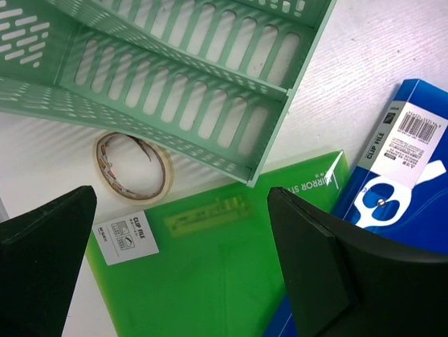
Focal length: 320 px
Prompt: What is the distance between the camera and the tape roll at x=132, y=167?
Response: 37.4 centimetres

Prompt: What is the distance between the camera and the green clip file at x=215, y=284?
Response: 35.5 centimetres

Prompt: How far do I shift left or right to line up with the tape roll at x=132, y=167?
Response: 6.6 centimetres to the left

Prompt: Is the green clip file at x=215, y=284 on the left or right of the gripper as seen in the photo?
Response: right

